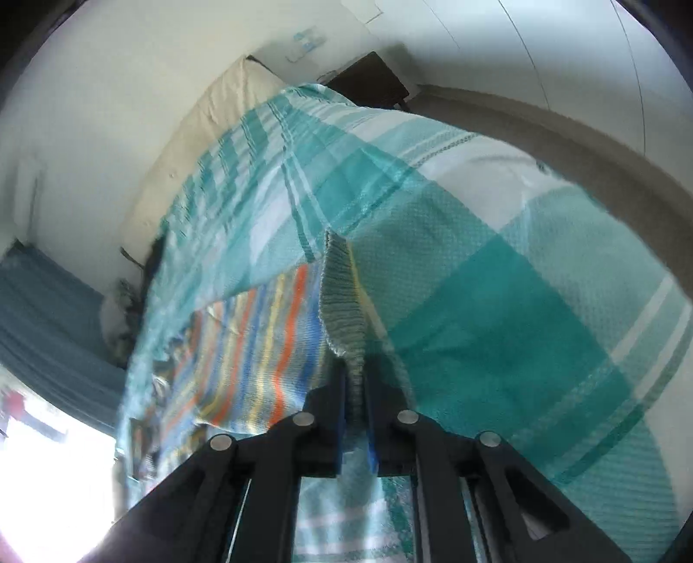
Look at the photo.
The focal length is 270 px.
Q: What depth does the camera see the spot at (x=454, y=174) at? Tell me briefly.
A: Depth: 140 millimeters.
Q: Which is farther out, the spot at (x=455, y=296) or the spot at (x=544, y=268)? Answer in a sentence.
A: It's the spot at (x=455, y=296).
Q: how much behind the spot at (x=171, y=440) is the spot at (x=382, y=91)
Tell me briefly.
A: 852 millimeters.
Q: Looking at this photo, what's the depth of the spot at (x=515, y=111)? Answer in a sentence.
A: Its depth is about 781 millimeters.
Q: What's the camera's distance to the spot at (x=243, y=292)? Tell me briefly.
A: Looks like 256 millimeters.
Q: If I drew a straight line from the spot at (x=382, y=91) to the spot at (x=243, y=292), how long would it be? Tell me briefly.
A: About 1460 millimeters, straight-line.
